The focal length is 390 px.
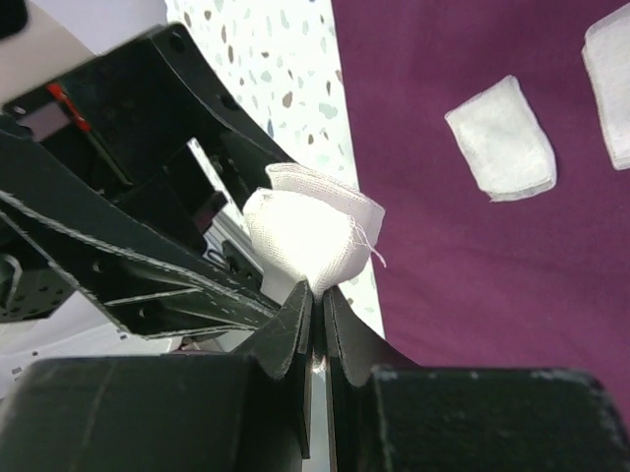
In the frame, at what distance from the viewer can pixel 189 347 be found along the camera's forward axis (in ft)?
1.881

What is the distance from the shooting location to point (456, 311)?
31.4 centimetres

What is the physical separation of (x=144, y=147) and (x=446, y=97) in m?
0.188

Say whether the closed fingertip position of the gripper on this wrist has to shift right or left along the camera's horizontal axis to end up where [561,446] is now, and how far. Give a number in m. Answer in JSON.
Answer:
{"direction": "right", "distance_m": 0.020}

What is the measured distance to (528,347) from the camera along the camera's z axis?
0.273 meters

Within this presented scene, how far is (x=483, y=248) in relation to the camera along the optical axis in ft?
0.895

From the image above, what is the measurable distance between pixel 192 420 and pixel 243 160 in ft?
0.542

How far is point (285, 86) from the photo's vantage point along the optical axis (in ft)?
1.280

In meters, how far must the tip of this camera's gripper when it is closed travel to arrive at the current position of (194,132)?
0.102

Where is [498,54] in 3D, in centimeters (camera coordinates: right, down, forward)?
(10.0, -10.7, 21.8)

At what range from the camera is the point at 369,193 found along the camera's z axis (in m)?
0.340

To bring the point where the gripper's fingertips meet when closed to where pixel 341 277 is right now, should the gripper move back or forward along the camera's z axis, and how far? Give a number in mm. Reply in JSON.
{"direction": "back", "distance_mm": 24}

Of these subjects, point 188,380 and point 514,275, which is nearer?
point 188,380

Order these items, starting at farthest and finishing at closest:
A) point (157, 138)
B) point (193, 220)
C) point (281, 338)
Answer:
point (193, 220) > point (157, 138) > point (281, 338)

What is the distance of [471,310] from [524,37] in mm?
189

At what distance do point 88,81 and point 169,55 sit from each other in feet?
0.114

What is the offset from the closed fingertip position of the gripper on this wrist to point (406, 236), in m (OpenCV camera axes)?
(0.071, -0.023, 0.177)

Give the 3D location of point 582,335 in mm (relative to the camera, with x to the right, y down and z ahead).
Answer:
(162, 58, 239)

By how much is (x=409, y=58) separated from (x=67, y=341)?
45.8 centimetres

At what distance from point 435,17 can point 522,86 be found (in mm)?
71

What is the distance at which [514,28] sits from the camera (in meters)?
0.207

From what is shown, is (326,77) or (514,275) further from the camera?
(326,77)

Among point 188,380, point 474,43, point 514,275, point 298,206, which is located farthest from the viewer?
point 514,275

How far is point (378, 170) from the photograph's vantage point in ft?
1.059

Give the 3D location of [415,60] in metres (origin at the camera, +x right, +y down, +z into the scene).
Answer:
(0.063, -0.123, 0.260)

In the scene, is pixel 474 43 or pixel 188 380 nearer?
pixel 188 380

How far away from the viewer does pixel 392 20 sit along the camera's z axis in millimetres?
263
